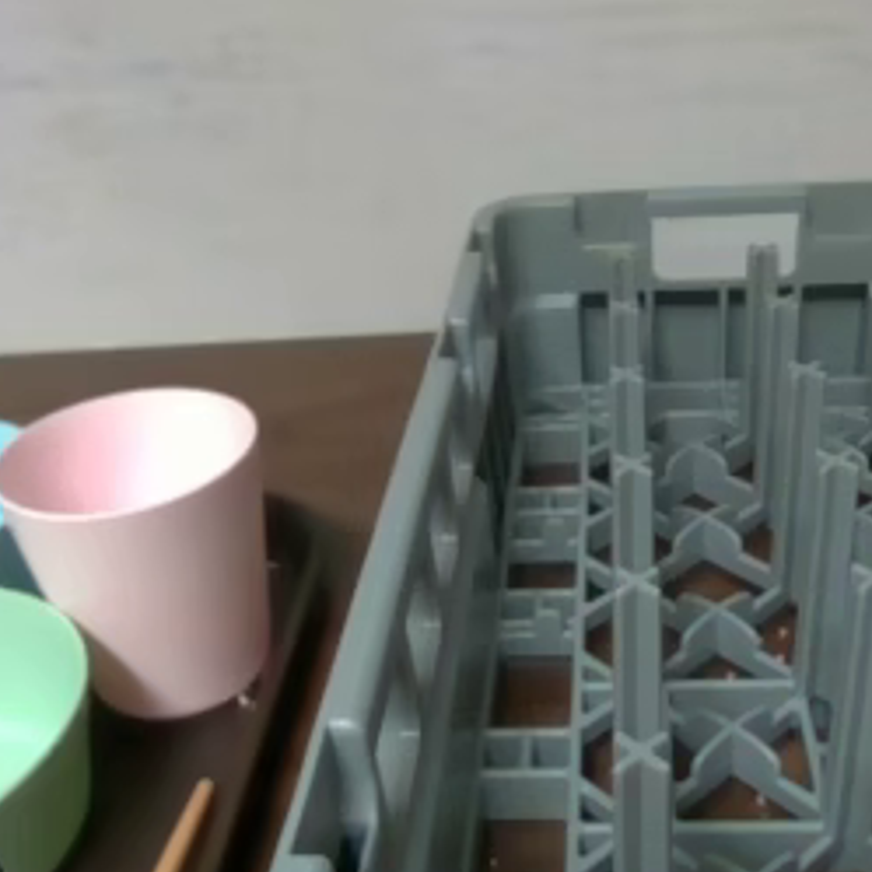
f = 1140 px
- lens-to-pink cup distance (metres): 0.361
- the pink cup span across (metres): 0.064
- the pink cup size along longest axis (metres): 0.100
